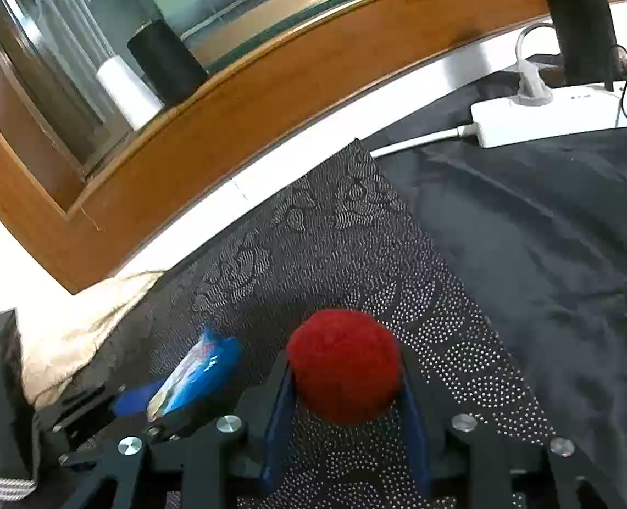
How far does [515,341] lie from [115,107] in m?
0.587

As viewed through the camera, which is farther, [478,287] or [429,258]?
[429,258]

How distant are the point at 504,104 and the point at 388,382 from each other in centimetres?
27.4

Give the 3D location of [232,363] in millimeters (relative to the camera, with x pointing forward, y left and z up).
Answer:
(203, 53, -69)

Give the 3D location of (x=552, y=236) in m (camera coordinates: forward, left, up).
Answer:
(0.167, -0.144, 0.013)

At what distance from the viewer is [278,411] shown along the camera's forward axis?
8.3 centimetres

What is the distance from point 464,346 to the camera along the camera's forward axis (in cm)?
15.7

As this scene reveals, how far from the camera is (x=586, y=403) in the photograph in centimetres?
10.0

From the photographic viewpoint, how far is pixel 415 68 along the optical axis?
368 millimetres

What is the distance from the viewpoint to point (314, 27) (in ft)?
1.049

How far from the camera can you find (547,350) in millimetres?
128

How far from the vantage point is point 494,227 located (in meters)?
0.199

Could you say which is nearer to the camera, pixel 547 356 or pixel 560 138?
pixel 547 356

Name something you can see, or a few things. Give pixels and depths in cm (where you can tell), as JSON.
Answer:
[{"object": "red woolly ball", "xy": [344, 365], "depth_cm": 9.7}, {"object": "black flask", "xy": [580, 3]}, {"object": "packet", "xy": [198, 376], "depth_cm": 18.8}]

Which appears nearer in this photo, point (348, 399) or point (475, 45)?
point (348, 399)

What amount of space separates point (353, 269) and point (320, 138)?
0.223m

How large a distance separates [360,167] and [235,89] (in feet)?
0.566

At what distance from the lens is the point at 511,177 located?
0.220 m
